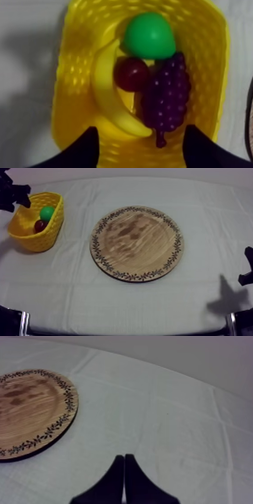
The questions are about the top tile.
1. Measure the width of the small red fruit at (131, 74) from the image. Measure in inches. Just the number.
2.0
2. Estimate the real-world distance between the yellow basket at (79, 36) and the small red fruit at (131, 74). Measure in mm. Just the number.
93
